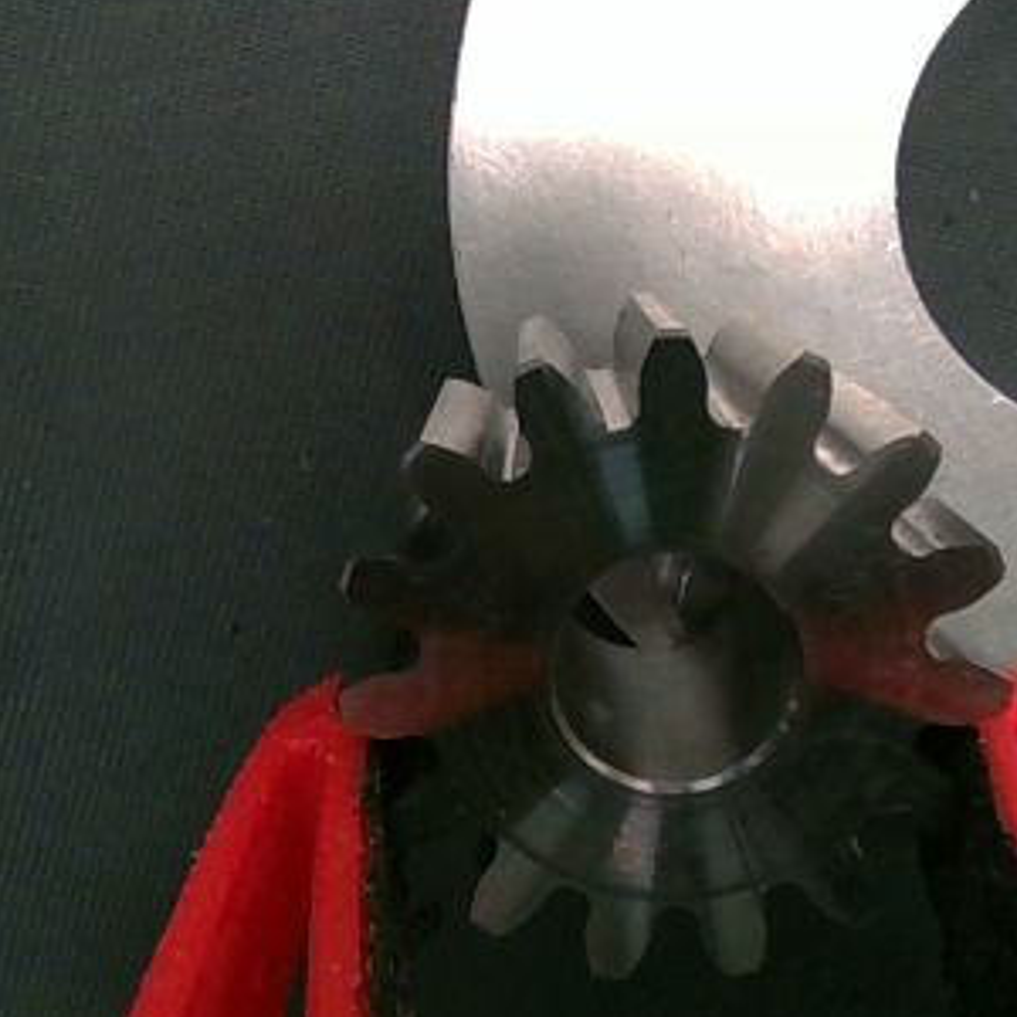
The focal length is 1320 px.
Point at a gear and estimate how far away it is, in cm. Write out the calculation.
Pixel: (679, 747)
Edges: (406, 460), (883, 813)
Apparent span = √((883 − 406)² + (813 − 460)²) = 593 px
True span ≈ 3.8 cm
Distance from the camera = focal length × true span ÷ apparent span = 1320 × 3.8 ÷ 593 = 8.5 cm
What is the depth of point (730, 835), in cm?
8.3
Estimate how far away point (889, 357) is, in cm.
13.2
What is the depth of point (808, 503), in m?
0.08
